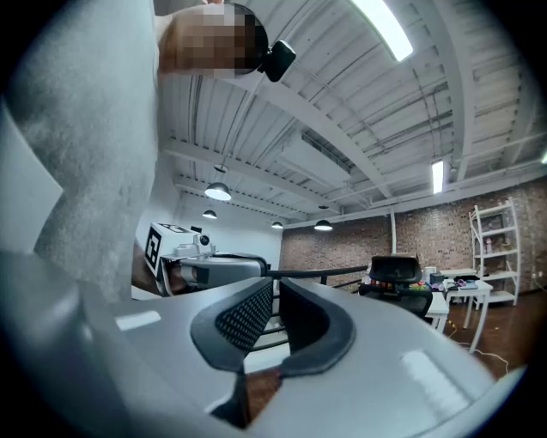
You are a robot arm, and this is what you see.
What depth would a depth sensor at the camera report for the spot at pixel (385, 151)? Tell me briefly.
Depth: 5.7ft.

Tell me which of the spot at pixel (231, 103) and the spot at pixel (238, 177) is more distant from the lens. Tell me briefly.
The spot at pixel (238, 177) is farther.

the spot at pixel (356, 264) further from lens than the spot at pixel (258, 139)
Yes or no?
Yes

Is the camera closer to the spot at pixel (350, 112) than to the spot at pixel (253, 114)? Yes or no?
Yes

